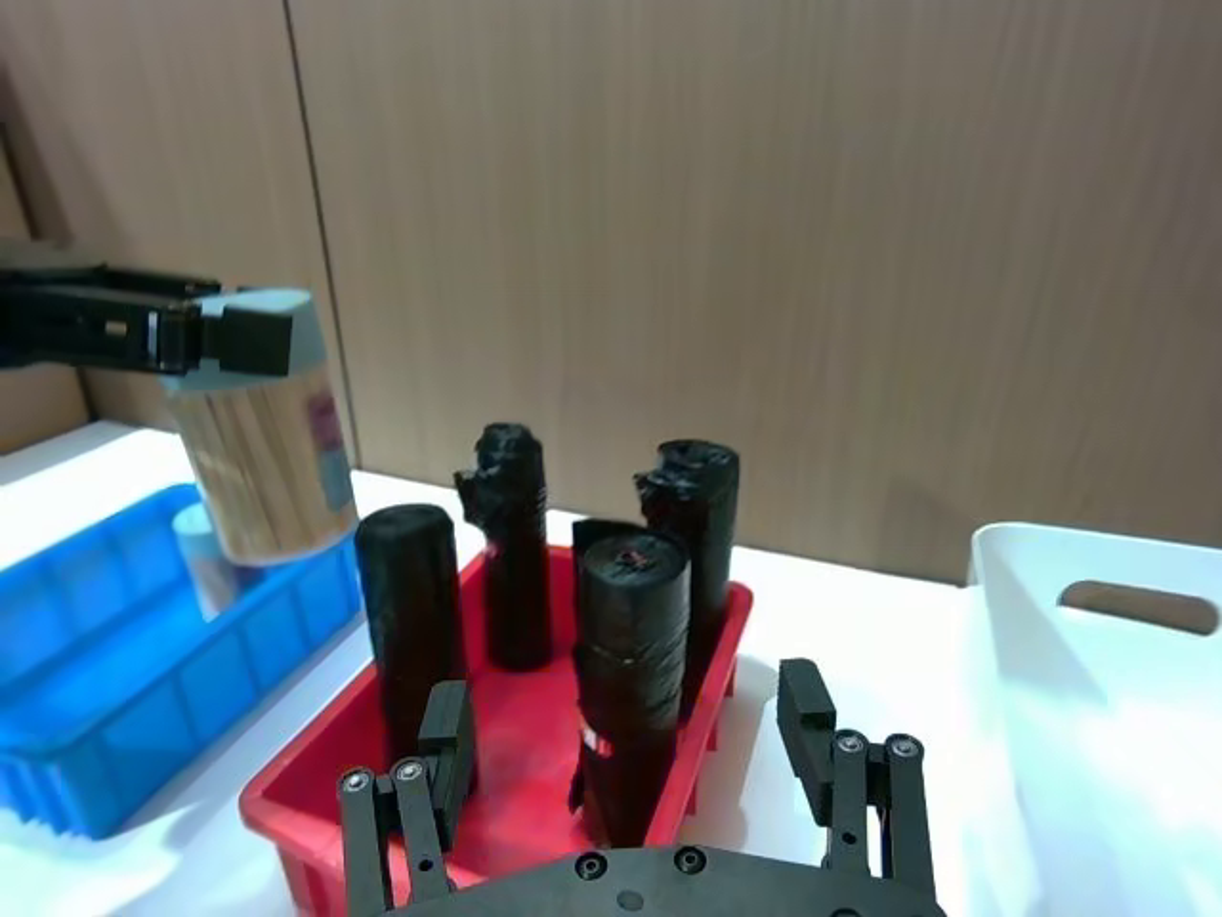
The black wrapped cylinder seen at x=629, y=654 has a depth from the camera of 31 cm.
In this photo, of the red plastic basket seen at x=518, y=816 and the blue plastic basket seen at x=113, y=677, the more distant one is the blue plastic basket.
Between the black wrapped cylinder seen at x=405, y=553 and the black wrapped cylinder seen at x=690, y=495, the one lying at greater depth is the black wrapped cylinder seen at x=690, y=495.
